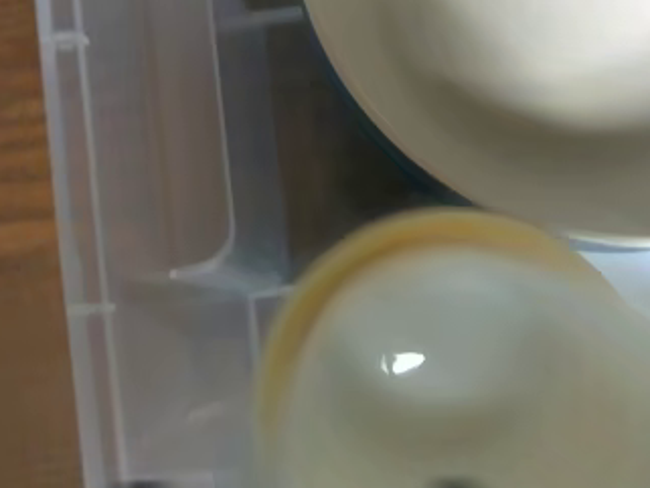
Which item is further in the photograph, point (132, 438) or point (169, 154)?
point (132, 438)

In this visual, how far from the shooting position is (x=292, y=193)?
0.26m

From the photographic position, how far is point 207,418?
0.823 ft

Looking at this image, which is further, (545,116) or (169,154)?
(545,116)

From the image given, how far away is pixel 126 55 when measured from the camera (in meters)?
0.14

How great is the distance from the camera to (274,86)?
0.26 m

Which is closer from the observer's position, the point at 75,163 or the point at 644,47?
the point at 644,47

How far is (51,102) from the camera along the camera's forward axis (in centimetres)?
25.9

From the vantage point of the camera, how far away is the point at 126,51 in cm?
14.4

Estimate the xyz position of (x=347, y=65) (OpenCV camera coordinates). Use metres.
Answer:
(0.005, -0.043, 0.161)

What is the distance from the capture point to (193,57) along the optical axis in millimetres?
162

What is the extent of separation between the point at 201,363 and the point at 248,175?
76 millimetres

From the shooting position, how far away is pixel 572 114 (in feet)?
0.77

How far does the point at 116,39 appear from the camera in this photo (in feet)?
0.46

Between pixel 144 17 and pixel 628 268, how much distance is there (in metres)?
0.19

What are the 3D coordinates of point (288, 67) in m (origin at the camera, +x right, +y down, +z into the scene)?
(-0.015, -0.068, 0.259)

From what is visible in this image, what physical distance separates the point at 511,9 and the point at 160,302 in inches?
6.52

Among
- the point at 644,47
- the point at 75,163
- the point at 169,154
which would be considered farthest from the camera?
the point at 75,163

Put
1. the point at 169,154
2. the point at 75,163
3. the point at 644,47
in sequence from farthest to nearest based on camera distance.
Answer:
the point at 75,163, the point at 644,47, the point at 169,154

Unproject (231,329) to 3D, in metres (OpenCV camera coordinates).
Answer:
(-0.037, 0.033, 0.253)

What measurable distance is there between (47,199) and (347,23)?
147 millimetres

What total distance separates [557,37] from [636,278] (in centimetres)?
9.2
